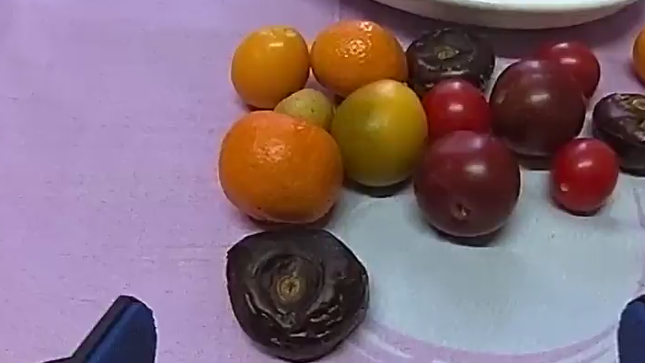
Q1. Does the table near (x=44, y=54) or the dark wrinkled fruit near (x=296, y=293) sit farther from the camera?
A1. My answer is the table.

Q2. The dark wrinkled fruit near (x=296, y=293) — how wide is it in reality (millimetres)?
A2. About 45 millimetres, judging by the image.

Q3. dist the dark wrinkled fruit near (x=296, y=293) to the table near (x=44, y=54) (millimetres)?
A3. Roughly 219 millimetres.

